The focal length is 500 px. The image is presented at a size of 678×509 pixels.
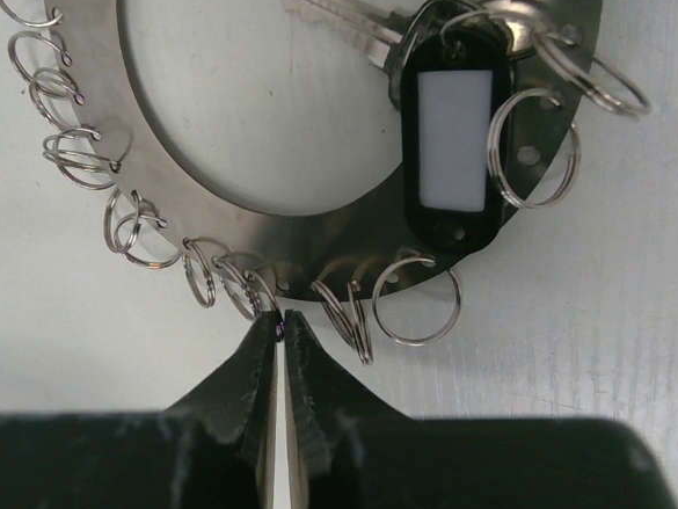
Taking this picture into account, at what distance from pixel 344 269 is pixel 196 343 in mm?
79

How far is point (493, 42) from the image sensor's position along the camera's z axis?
96mm

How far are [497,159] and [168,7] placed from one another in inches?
3.58

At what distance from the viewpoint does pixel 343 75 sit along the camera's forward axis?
4.61 inches

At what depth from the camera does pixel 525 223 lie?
117mm

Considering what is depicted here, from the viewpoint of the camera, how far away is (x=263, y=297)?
157 millimetres

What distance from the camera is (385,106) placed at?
0.383ft

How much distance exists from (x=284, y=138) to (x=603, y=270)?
8.1cm

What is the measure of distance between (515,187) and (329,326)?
0.071 m

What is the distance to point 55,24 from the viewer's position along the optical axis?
142 mm

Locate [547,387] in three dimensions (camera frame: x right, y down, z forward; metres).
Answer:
(0.053, 0.034, 0.134)

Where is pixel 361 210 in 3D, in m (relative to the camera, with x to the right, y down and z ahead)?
(0.005, -0.011, 0.129)

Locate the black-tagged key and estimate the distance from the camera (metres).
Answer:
[452,126], 0.104 metres

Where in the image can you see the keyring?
(292,248)

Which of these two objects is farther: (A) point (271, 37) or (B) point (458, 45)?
(A) point (271, 37)

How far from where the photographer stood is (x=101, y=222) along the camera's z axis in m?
0.175

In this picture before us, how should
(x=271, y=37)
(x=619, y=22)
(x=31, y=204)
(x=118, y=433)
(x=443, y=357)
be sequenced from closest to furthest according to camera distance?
(x=118, y=433) → (x=619, y=22) → (x=271, y=37) → (x=443, y=357) → (x=31, y=204)

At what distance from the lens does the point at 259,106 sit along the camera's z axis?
12.9 cm
